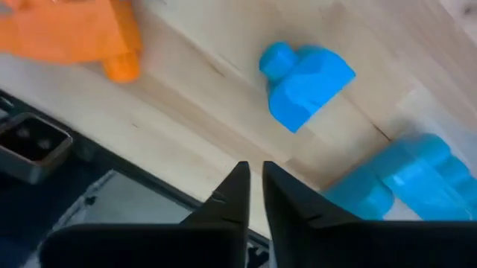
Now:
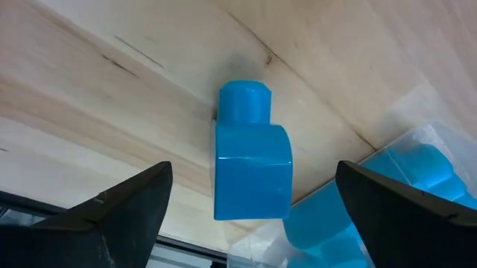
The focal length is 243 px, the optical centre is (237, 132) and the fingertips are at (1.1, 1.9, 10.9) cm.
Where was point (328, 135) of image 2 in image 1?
[351, 126]
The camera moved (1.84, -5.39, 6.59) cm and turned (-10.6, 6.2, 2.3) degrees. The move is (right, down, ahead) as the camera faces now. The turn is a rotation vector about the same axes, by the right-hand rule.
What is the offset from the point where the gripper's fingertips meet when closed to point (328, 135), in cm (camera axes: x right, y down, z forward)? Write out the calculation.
Match in image 1: (351, 126)
Lens distortion: small
Without the rotation = (351, 126) rotated by (10.6, -6.2, -2.3) degrees = (321, 78)
Parallax in y = 78 - 135 = -57 px
Pixels from centre = 78 - 132 = -54 px
Depth = (focal length * move down - pixels from centre * move ahead) / parallax = (243 * (-5.39) - (-54) * 6.59) / (-57) = (-1309.77 - (-355.86)) / (-57) = -953.91 / (-57) = 16.7 cm
Right of the camera = (x - centre x) * depth / focal length = (328 - 237) * 16.7 / 243 = 6.3 cm
Down from the camera = (y - centre y) * depth / focal length = (135 - 132) * 16.7 / 243 = 0.2 cm
Offset = (right, down, depth) - fingertips = (6.3, 0.2, 16.7) - (1.1, 1.9, 10.9) = (5.2, -1.7, 5.8) cm
Between the fingers? no
